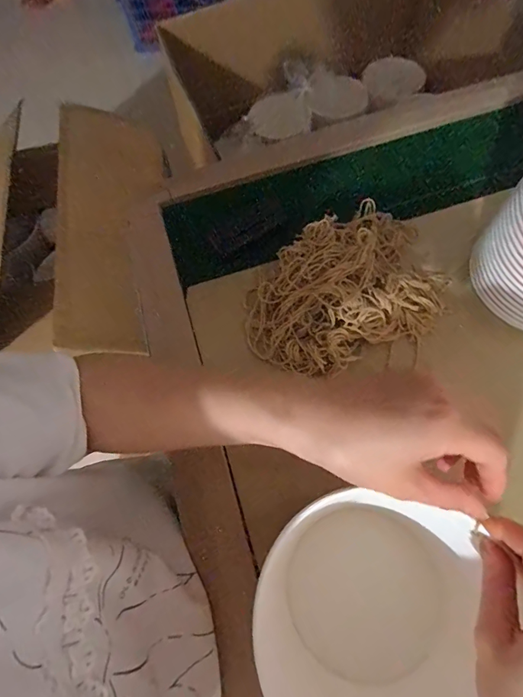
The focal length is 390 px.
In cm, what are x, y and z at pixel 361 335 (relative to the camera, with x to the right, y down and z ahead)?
(10.5, -1.3, 41.1)

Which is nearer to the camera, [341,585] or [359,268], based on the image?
[341,585]

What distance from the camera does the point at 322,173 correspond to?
55.3 cm

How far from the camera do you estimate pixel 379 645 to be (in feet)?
1.07

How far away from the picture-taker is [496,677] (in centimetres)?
18.6

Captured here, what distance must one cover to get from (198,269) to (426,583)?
0.47 m

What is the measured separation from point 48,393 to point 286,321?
0.769 ft

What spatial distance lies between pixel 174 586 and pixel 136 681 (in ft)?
0.24

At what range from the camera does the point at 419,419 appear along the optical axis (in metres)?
0.20

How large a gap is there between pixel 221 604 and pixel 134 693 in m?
0.11

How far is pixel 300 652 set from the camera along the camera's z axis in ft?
1.09

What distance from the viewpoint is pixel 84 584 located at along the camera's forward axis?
0.24 metres

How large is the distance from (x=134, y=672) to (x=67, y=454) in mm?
149

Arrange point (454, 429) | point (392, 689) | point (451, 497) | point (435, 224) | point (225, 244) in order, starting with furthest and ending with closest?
point (225, 244)
point (435, 224)
point (392, 689)
point (451, 497)
point (454, 429)

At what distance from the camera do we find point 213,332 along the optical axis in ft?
1.50

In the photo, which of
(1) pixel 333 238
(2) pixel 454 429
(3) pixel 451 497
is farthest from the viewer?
(1) pixel 333 238

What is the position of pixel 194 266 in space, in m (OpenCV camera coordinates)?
(-0.100, -0.123, 0.587)

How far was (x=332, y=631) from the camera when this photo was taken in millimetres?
337

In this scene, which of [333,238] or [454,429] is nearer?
[454,429]

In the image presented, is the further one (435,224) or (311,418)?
(435,224)

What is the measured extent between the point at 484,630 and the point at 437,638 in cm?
14.8

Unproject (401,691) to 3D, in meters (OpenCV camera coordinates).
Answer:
(0.110, 0.270, 0.308)

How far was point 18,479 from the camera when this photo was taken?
0.24 metres
